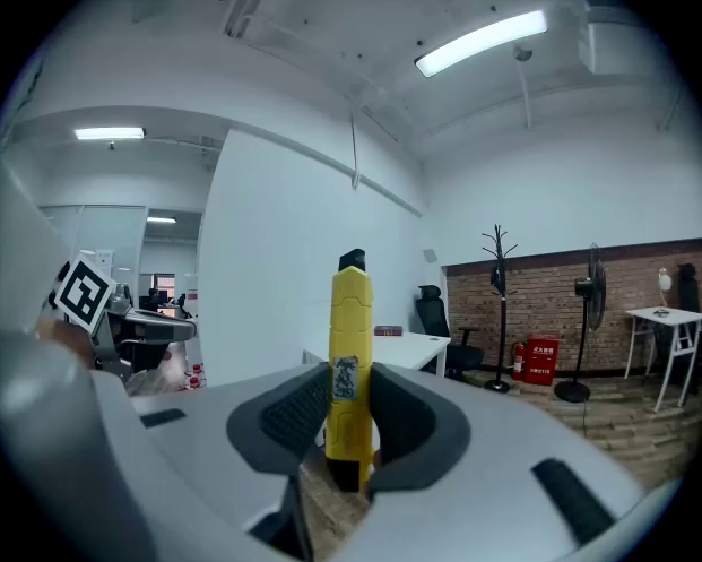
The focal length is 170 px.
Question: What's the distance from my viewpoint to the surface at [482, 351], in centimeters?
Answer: 152.3 centimeters

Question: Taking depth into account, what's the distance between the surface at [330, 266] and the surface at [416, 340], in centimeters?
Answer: 81.7 centimeters

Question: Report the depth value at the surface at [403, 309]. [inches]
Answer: 71.8 inches

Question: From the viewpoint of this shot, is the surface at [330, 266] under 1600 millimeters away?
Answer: yep

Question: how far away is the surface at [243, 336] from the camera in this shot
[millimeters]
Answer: 820 millimeters

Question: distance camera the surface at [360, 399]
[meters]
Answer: 0.099 meters

